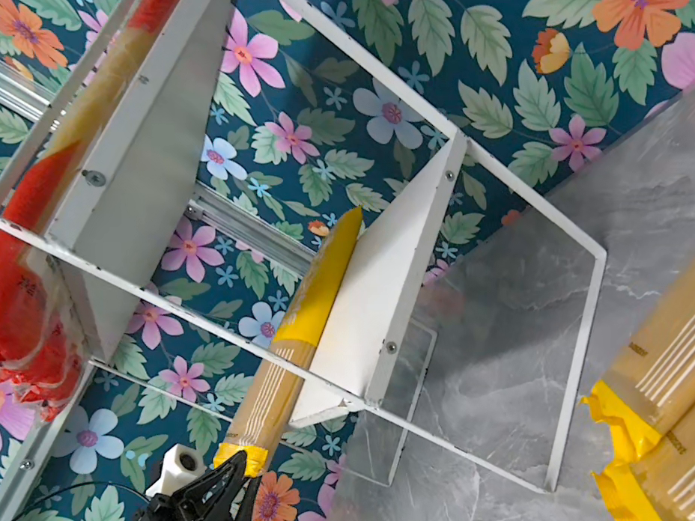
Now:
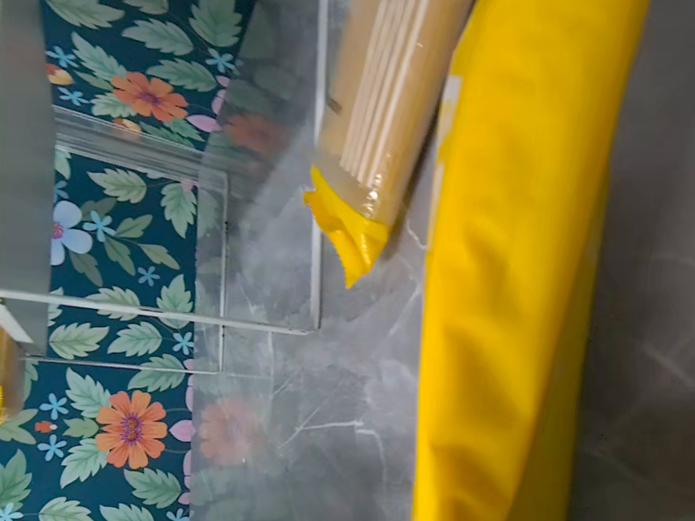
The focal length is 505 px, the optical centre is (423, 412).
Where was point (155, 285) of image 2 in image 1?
hidden
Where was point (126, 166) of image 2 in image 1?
hidden
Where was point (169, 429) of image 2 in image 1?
[298, 515]
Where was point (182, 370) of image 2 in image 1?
[323, 468]
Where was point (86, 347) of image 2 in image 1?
hidden
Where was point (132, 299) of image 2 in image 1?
hidden
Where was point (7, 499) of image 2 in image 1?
out of view
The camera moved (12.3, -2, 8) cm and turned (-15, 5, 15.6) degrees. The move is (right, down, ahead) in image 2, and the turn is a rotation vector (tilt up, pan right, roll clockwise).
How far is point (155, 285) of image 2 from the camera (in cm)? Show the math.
In image 1: hidden, so can't triangulate
Depth ≈ 76.0 cm
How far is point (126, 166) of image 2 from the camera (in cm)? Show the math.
In image 1: hidden, so can't triangulate
Depth ≈ 74.0 cm
